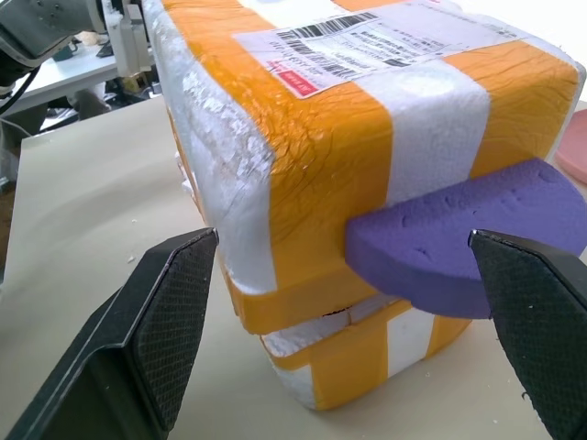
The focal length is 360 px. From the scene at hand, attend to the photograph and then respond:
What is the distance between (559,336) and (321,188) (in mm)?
63

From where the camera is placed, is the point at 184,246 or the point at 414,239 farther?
the point at 414,239

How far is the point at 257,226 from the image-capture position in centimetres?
10.5

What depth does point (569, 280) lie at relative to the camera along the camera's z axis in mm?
67

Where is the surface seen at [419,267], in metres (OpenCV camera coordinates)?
(0.038, 0.014, 0.105)

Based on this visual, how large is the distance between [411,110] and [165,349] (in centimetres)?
8.9

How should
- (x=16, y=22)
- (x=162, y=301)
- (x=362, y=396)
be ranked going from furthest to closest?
(x=16, y=22) > (x=362, y=396) > (x=162, y=301)

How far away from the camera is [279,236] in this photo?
10.9cm

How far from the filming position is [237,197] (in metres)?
0.103

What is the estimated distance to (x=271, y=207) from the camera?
10.1 centimetres

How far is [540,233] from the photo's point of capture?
0.115 m

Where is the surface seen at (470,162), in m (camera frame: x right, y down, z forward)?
(0.063, -0.020, 0.127)

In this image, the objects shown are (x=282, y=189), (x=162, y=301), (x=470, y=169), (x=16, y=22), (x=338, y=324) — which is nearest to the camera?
(x=162, y=301)

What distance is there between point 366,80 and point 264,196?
0.053 m

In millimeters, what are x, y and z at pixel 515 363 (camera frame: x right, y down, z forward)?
(50, 32, 80)

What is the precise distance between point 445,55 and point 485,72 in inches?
0.70

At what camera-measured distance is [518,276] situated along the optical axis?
0.080 m

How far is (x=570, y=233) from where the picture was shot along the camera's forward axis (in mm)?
115

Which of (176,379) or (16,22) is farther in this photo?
(16,22)

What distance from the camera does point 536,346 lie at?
0.240 ft

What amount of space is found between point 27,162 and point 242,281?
2.088 ft

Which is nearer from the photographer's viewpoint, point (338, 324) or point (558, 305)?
point (558, 305)

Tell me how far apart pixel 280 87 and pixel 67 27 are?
0.326 metres
